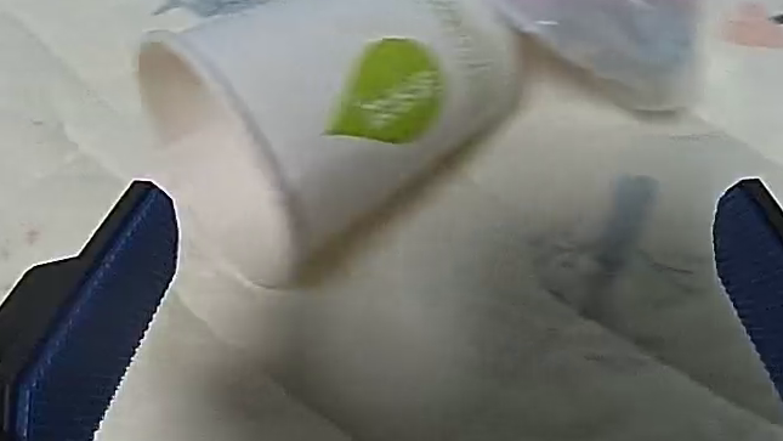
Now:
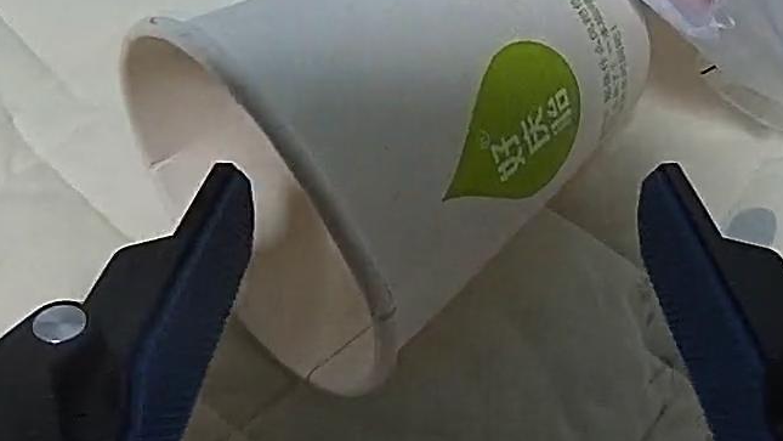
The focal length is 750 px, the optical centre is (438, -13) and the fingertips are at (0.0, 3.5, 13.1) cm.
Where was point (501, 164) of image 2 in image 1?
[373, 117]
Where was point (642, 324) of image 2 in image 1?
[537, 266]
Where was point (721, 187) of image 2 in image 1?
[611, 160]
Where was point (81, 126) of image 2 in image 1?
[114, 127]
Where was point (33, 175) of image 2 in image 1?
[79, 163]
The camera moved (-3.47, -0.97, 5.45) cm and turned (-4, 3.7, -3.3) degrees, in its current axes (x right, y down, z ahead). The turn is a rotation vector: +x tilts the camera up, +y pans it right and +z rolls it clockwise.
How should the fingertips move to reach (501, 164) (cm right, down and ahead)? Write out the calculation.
Same point in image 1: (373, 117)
Lens distortion: small
Corrected for the turn = (373, 117) rotated by (4, -3.7, 3.3) degrees = (319, 59)
Parallax in x = 319 − 501 = -182 px
Pixels from centre = 319 − 438 = -119 px
Depth = (focal length × move right − pixels from centre × move ahead) ÷ parallax = (750 × (-3.47) − (-119) × 5.45) ÷ (-182) = (-2602.5 − (-648.55)) ÷ (-182) = -1953.95 ÷ (-182) = 10.7 cm
Right of the camera = (x − centre x) × depth ÷ focal length = (501 − 438) × 10.7 ÷ 750 = 0.9 cm
Down from the camera = (y − centre y) × depth ÷ focal length = (164 − (-13)) × 10.7 ÷ 750 = 2.5 cm
From the fingertips = (right, down, depth) − fingertips = (0.9, 2.5, 10.7) − (0.0, 3.5, 13.1) = (0.9, -1.0, -2.4) cm
If I closed now, would that point be between the fingertips? maybe
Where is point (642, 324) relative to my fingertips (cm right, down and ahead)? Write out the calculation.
Same point in image 1: (537, 266)
Lens distortion: too large to triangulate
Estimated depth ≈ 14.6 cm
Right of the camera ≈ 4.4 cm
Down from the camera ≈ 7.3 cm
From the fingertips = (right, down, depth) − fingertips = (4.4, 7.3, 14.6) − (0.0, 3.5, 13.1) = (4.4, 3.8, 1.5) cm
If I closed now, would that point be between the fingertips? no
